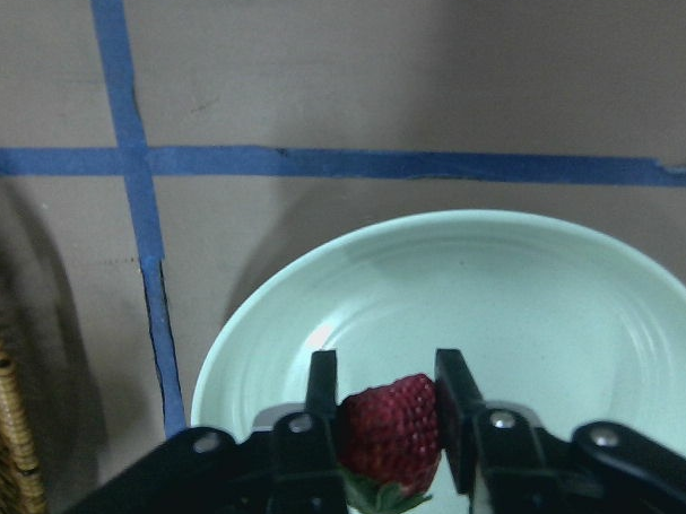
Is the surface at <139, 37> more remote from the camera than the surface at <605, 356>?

no

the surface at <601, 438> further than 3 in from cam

yes

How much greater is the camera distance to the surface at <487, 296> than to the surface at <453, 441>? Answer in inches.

about 2.4 in

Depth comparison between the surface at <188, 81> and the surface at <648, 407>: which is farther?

the surface at <648, 407>

